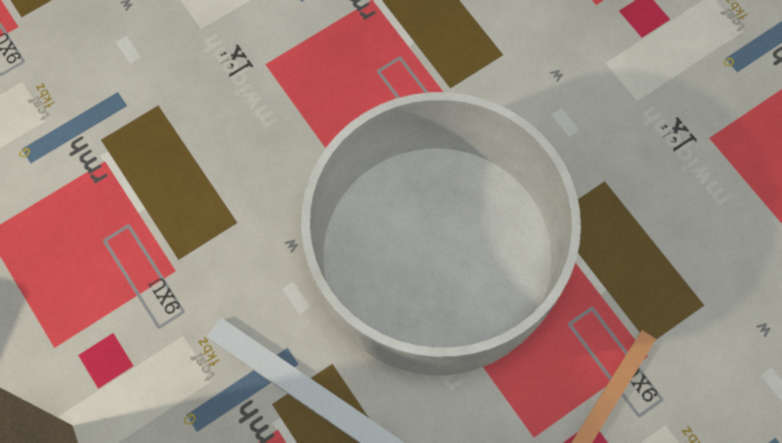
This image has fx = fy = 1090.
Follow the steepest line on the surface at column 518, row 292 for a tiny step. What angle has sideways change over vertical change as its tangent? approx. 90°
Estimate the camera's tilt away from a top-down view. approx. 19°
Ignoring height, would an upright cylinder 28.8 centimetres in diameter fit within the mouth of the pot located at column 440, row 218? no
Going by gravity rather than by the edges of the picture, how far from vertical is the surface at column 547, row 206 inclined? approx. 4°
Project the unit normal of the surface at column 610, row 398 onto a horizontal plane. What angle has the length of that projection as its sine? approx. 0°
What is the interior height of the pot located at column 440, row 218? approx. 6.0 centimetres
